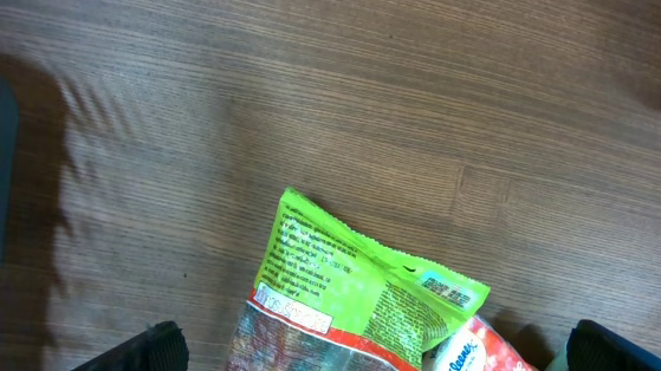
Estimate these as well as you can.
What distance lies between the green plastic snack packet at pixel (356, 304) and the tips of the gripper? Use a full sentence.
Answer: From the fingertips, the distance to the green plastic snack packet at pixel (356, 304) comes to 12.9 cm.
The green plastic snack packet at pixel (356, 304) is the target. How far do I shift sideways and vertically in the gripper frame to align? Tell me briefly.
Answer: Go 1.3 cm left and 7.6 cm down.
